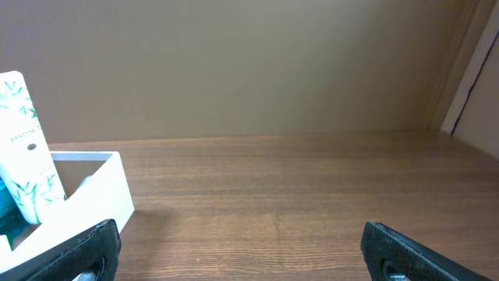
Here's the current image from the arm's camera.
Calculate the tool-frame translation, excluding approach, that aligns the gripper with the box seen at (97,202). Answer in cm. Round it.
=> 18 cm left, 12 cm down.
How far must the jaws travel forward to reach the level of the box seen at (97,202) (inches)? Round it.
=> 6 in.
